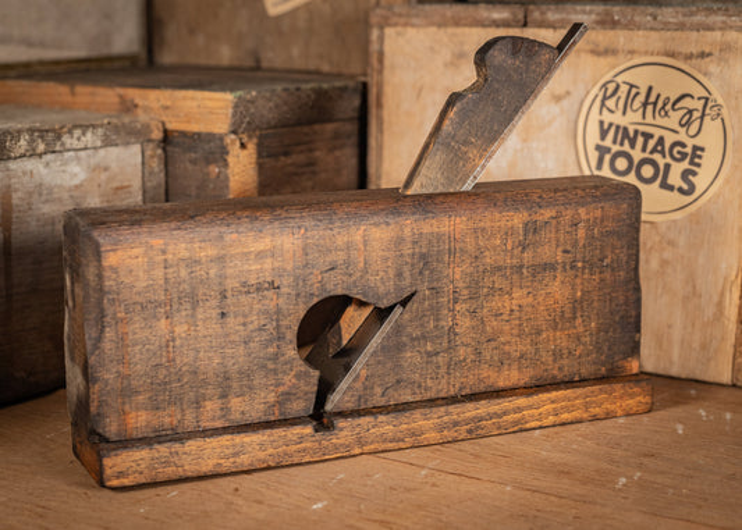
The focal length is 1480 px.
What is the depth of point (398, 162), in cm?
79.1
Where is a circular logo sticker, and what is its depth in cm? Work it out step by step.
Pixel: (657, 134)
Edge pixels: (604, 77), (710, 195)
Size in pixels = √((710 − 604)² + (195 − 77)²) = 159 px
True size ≈ 7.7 cm
Distance from the camera = focal length × true size / size in pixels = 1480 × 7.7 / 159 = 71.7 cm
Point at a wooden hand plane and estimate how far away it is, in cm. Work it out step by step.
Pixel: (357, 306)
Edge pixels: (68, 373), (636, 244)
Size in pixels = √((636 − 68)² + (373 − 244)²) = 582 px
True size ≈ 24.2 cm
Distance from the camera = focal length × true size / size in pixels = 1480 × 24.2 / 582 = 61.5 cm
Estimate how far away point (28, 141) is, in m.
0.682
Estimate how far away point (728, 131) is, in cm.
70.0
